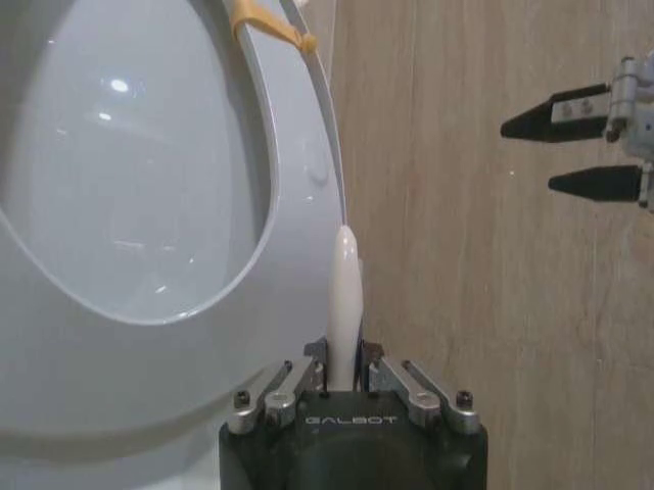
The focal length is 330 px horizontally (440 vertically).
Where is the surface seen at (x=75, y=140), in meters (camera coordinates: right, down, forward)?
(-0.210, -0.065, 0.270)

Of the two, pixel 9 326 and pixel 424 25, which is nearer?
pixel 9 326

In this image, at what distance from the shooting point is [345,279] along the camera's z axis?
0.577ft

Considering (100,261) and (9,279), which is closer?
(9,279)

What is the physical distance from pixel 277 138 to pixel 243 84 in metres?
0.074

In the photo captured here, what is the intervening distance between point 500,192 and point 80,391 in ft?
1.873

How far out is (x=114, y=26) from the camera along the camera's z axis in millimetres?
304

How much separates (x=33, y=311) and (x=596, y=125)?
33.7 cm

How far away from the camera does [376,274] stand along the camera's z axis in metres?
0.711

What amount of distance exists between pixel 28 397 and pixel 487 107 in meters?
0.642

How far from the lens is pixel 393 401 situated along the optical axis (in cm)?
12.3

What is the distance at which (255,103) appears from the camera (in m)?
0.349

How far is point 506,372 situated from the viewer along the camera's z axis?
0.515 meters

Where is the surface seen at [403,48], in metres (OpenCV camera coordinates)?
(0.158, -0.328, 0.730)

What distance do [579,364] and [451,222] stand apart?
250mm

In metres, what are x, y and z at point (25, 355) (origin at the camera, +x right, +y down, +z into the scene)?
(-0.173, 0.046, 0.186)

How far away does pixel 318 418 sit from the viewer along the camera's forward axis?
11.2 centimetres

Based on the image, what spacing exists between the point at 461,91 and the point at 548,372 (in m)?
0.388

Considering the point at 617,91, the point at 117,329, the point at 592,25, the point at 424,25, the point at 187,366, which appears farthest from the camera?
the point at 424,25

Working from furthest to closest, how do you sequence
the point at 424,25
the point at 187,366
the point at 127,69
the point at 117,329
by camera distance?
the point at 424,25
the point at 127,69
the point at 187,366
the point at 117,329

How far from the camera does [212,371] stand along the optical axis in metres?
0.256

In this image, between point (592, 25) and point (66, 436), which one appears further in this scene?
point (592, 25)

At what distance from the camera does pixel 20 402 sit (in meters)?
0.187
